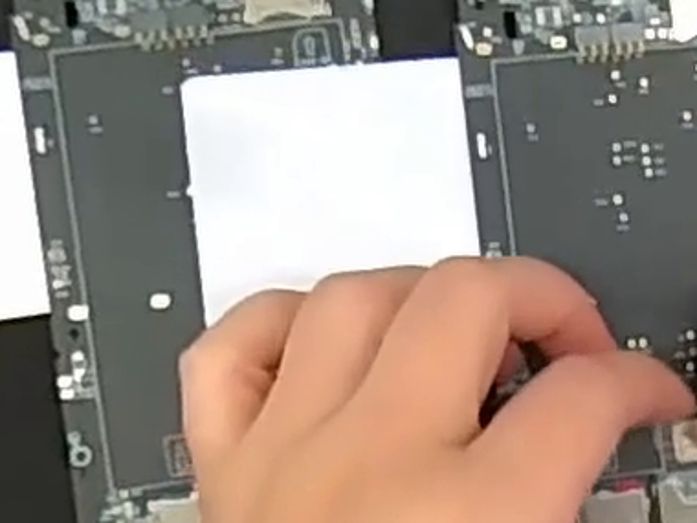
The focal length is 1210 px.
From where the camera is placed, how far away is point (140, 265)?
0.266 m

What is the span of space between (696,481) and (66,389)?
13.1 centimetres

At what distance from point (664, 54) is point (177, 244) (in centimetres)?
11.0

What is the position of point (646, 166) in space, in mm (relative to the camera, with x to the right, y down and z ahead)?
(64, -21, 255)

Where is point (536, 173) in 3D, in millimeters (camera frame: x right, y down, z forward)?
(40, -19, 257)

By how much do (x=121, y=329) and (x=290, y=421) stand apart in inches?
2.37

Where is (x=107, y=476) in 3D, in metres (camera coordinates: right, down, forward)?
(-0.047, 0.044, 0.265)

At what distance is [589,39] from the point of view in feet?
0.843

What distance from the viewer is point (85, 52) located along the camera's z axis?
0.885 feet

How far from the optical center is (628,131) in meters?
0.256

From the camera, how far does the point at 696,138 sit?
0.834 feet

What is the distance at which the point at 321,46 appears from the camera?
0.265 m

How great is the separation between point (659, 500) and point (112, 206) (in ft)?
0.424

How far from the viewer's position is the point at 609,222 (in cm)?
25.5

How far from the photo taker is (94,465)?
0.265 m

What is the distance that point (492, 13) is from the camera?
25.9 cm
